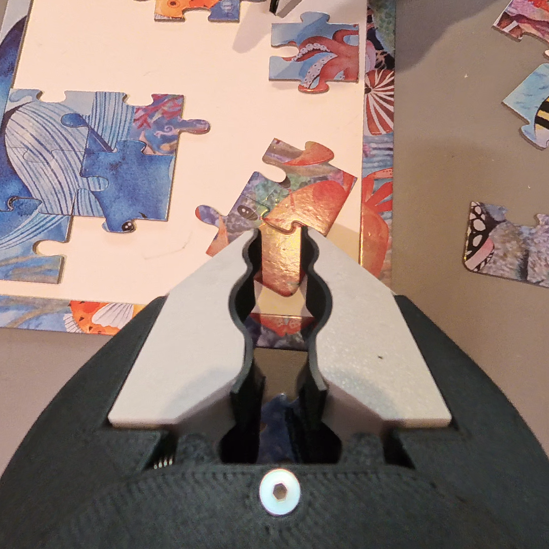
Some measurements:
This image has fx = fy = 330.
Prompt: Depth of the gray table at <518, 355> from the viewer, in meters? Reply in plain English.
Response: Along the camera's viewing axis, the gray table at <518, 355> is 0.141 m out.

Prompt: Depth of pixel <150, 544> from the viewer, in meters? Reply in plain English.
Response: Along the camera's viewing axis, pixel <150, 544> is 0.046 m out.

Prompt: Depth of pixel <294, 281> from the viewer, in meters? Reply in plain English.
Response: Along the camera's viewing axis, pixel <294, 281> is 0.152 m out.

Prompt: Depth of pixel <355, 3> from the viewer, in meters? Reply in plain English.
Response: Along the camera's viewing axis, pixel <355, 3> is 0.173 m out.

